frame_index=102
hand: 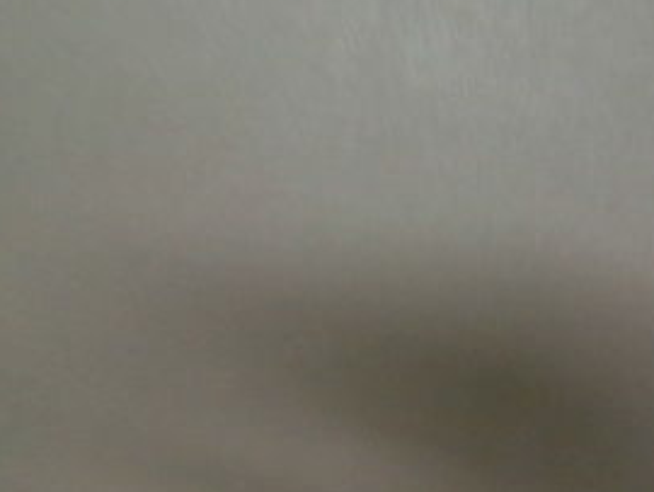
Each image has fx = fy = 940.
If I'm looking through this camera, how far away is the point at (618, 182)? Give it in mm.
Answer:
215 mm
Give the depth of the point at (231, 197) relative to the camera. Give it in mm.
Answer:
231 mm
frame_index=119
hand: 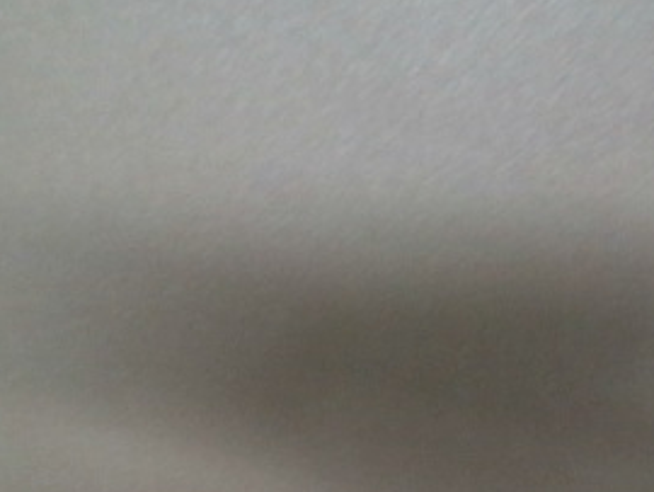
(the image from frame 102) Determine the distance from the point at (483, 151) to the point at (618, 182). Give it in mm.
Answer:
33 mm
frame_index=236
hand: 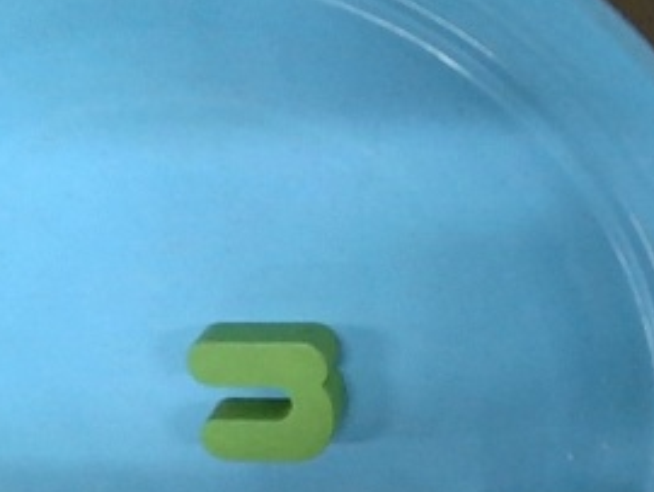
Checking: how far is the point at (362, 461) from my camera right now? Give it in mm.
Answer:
163 mm
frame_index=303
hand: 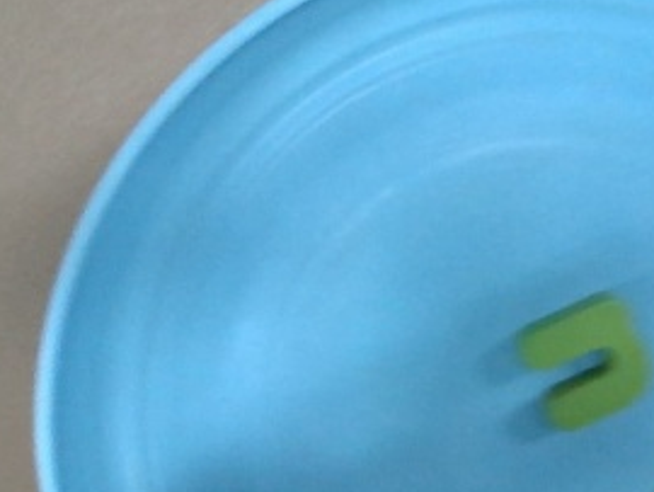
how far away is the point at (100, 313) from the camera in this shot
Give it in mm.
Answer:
181 mm
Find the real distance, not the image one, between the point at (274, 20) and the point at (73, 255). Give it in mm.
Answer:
55 mm
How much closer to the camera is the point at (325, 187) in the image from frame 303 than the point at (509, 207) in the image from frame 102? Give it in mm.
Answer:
33 mm
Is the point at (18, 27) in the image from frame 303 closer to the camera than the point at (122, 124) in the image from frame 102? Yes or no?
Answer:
yes
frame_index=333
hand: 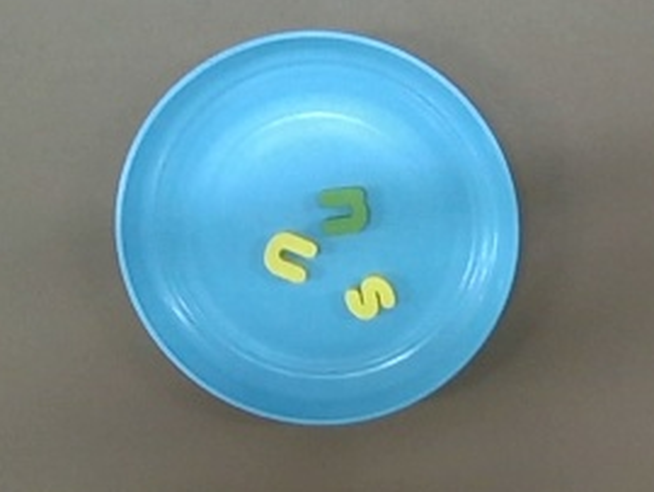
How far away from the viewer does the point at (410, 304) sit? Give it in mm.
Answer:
488 mm
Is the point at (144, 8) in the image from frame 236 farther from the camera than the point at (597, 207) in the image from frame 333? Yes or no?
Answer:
no
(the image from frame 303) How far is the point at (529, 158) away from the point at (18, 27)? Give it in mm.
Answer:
102 mm
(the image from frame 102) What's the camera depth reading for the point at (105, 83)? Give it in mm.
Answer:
233 mm
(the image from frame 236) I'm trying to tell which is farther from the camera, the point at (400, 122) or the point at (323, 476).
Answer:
the point at (323, 476)
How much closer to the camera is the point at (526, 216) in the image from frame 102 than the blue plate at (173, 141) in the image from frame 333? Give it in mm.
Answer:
253 mm
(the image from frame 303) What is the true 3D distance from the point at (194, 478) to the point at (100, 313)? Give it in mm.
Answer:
40 mm
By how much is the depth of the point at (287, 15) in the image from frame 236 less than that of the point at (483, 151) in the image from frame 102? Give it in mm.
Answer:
83 mm
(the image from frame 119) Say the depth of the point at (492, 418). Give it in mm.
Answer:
146 mm
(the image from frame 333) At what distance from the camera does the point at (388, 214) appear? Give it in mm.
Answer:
481 mm
